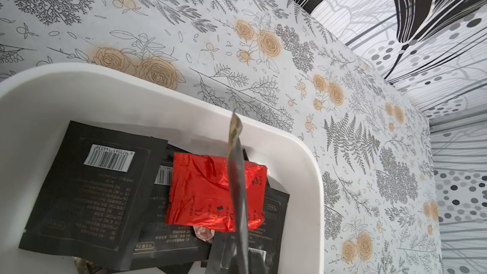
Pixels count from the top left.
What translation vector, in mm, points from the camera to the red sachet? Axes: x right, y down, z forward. (-35, 35, 162)
